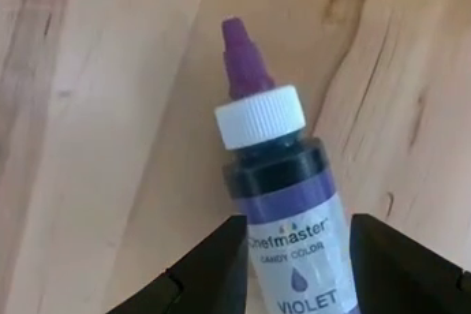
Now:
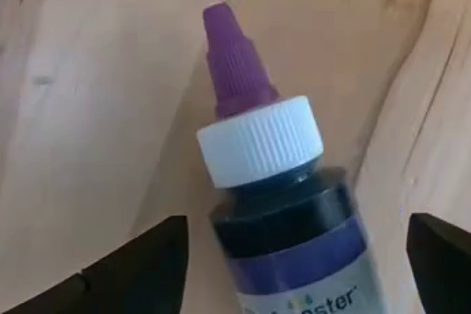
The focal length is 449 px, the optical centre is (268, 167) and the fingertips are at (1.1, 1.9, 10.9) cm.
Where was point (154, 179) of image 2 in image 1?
[152, 158]
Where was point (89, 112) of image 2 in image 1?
[100, 114]
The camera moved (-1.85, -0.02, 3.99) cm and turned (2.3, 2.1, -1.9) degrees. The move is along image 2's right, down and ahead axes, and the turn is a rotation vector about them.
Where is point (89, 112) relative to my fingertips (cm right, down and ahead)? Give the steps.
In image 1: (100, 114)
Lens distortion: small, but the point shifts too little to triangulate reliably
Depth by eye ≈ 11.5 cm
Right of the camera = (x − centre x) × depth / focal length = (89 − 268) × 11.5 / 449 = -4.6 cm
Down from the camera = (y − centre y) × depth / focal length = (112 − 167) × 11.5 / 449 = -1.4 cm
Offset = (right, down, depth) − fingertips = (-4.6, -1.4, 11.5) − (1.1, 1.9, 10.9) = (-5.7, -3.3, 0.6) cm
Between the fingers? no
